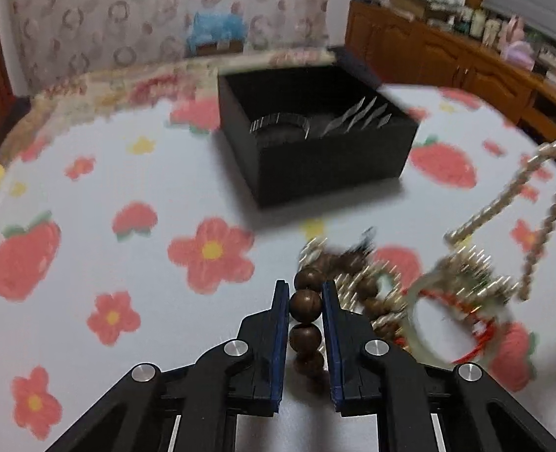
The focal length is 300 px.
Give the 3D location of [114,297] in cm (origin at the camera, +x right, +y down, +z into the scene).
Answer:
(-10.1, 4.4, 16.3)

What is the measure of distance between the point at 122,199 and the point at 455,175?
29.7 cm

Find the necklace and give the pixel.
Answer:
(499, 205)

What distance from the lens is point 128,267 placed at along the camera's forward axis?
0.582 feet

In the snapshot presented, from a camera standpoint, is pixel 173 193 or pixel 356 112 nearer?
pixel 173 193

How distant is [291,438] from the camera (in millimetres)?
118

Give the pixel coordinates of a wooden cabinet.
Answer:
(454, 62)

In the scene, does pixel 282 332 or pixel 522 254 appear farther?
pixel 522 254

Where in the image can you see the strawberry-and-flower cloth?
(110, 234)

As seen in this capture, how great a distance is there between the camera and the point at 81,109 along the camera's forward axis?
86.6 cm

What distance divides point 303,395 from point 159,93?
110.9 cm

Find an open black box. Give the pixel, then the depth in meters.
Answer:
(317, 136), 0.179 meters

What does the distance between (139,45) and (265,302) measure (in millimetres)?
2086

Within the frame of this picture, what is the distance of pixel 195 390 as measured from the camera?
0.214 feet

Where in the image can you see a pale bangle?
[430, 318]

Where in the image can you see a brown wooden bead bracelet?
(305, 306)

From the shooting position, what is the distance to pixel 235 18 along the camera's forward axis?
5.412ft

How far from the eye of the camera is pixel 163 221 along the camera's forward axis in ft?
0.669

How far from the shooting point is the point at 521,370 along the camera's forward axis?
12.9 cm

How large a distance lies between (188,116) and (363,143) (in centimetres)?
19.5

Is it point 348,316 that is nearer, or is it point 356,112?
point 348,316

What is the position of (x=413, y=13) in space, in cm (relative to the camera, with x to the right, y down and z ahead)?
(75.8, -124.0, 130.8)

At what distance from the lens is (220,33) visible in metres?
1.637
